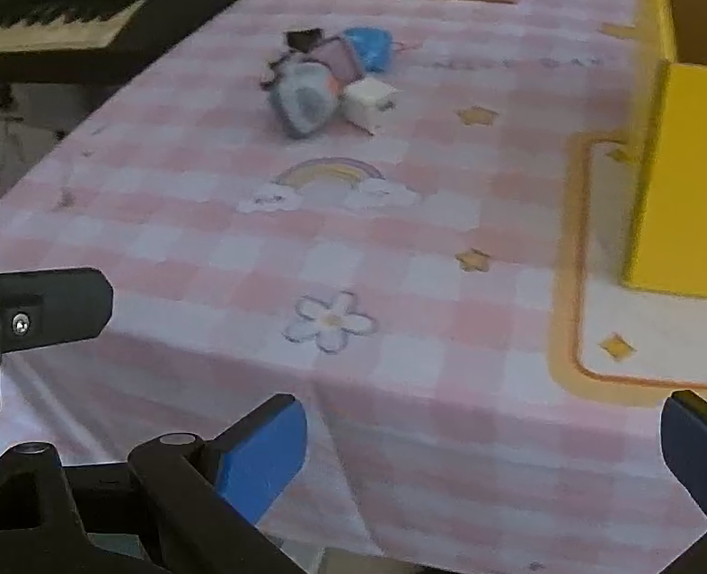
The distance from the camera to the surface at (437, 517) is thirty-three centimetres.
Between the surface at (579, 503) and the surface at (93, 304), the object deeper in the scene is the surface at (579, 503).
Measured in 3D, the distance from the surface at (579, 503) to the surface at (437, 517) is eight centimetres.
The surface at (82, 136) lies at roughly forty-seven centimetres from the camera.
